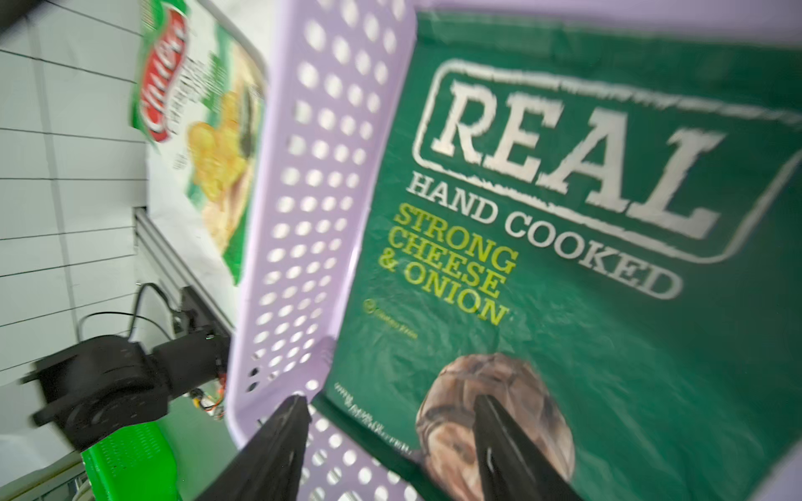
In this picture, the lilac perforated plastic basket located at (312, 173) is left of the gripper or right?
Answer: left
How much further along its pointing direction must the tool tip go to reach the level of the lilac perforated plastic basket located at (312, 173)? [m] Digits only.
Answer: 0.090
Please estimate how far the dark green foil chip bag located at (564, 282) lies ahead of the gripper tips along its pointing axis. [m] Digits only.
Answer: 0.047
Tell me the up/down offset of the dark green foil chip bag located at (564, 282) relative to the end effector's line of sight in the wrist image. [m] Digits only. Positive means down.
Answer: -0.018
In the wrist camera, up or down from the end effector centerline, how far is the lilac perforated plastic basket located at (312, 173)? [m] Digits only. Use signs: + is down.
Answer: -0.055
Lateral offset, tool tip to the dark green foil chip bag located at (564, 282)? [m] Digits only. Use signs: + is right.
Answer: +0.080
